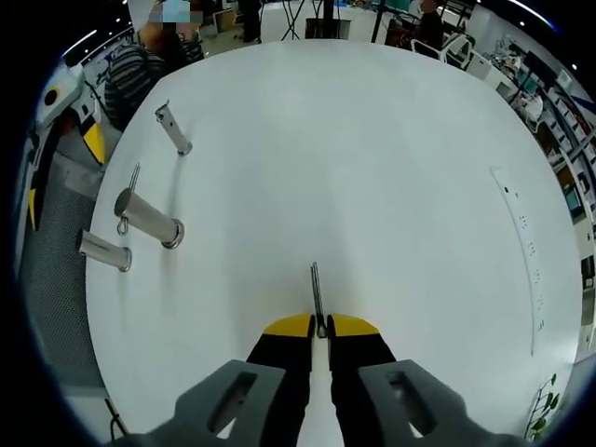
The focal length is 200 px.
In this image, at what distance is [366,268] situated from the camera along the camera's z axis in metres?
0.139

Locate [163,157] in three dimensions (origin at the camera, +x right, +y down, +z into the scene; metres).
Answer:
(-0.175, -0.084, 0.177)

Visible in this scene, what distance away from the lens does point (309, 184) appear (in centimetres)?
16.3

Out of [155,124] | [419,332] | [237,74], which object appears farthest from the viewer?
[237,74]

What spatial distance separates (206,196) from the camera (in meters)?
0.158

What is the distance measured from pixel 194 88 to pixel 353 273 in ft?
1.224

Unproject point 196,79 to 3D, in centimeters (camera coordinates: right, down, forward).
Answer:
(-22.0, -28.6, 25.1)

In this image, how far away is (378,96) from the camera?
22.0cm

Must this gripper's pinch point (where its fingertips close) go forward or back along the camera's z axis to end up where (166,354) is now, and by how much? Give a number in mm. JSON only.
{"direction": "back", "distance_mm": 19}

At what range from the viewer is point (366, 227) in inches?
5.93

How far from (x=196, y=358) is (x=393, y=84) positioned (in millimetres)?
426

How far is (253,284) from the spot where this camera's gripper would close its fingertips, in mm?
50

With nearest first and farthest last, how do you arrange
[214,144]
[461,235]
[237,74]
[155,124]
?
1. [461,235]
2. [214,144]
3. [155,124]
4. [237,74]

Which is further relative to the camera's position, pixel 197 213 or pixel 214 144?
pixel 214 144

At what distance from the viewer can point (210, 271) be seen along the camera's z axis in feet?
0.444

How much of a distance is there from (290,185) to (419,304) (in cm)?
14.3

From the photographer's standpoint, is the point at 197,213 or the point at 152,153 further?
the point at 152,153

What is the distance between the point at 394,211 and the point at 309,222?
72mm

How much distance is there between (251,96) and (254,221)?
184mm

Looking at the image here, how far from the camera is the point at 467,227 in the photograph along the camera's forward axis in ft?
0.503

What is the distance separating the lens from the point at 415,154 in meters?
0.182

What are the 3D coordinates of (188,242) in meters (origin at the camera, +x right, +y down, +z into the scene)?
(-0.101, 0.012, 0.142)

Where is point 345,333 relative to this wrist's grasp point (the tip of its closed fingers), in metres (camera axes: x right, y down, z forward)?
(0.013, -0.010, -0.040)

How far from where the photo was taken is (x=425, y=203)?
16.1 centimetres

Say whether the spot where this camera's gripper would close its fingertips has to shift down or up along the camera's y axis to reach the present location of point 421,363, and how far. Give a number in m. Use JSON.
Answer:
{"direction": "down", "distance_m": 0.047}

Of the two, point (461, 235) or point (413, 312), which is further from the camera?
point (461, 235)

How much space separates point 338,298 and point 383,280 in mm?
36
